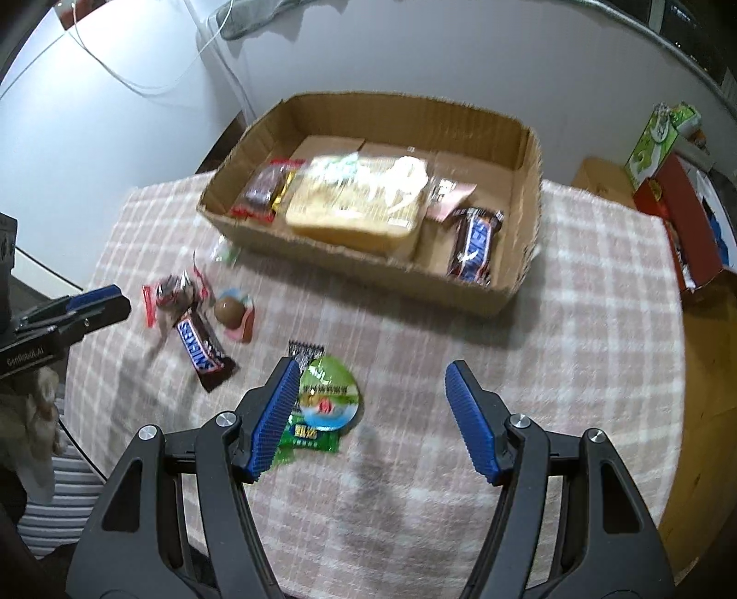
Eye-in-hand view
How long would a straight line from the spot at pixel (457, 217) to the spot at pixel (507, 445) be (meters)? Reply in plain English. About 0.18 m apart.
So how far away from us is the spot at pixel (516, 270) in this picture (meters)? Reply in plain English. The spot at pixel (516, 270) sits about 0.15 m away.
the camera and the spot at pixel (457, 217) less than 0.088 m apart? no
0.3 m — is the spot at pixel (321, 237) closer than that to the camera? yes
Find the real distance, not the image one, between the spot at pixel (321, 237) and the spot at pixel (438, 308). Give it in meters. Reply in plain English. 0.10 m
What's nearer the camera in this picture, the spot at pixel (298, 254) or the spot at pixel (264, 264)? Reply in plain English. The spot at pixel (298, 254) is the nearer one.
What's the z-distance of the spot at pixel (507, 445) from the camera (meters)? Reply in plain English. 0.06 m, roughly.
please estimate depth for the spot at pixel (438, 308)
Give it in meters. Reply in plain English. About 0.21 m.
